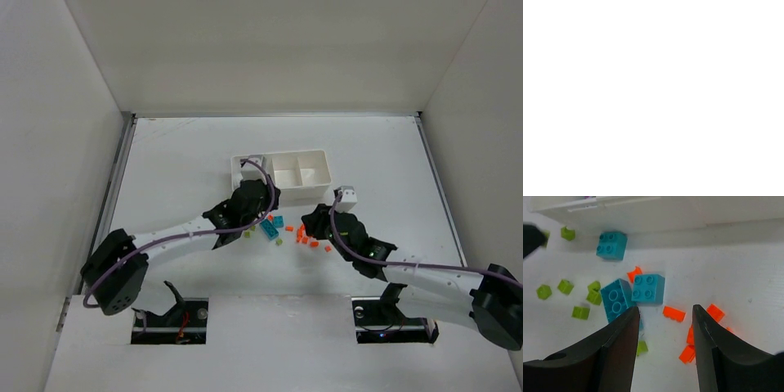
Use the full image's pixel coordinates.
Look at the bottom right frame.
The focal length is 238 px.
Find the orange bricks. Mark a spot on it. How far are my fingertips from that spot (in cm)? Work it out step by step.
Where the fingertips would meet: at (665, 310), depth ≈ 14.9 cm
Orange bricks: at (674, 313), depth ≈ 25.9 cm
Forward = object depth − fingertip depth = 25.9 − 14.9 = 11.0 cm
Right of the fingertips ≈ 0.6 cm
Down from the fingertips ≈ 1.7 cm
Straight-line distance = √(forward² + right² + down²) = √(11.0² + 0.6² + 1.7²) = 11.1 cm
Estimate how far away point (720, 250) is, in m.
0.263
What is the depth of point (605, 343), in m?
0.086
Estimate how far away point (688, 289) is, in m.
0.267
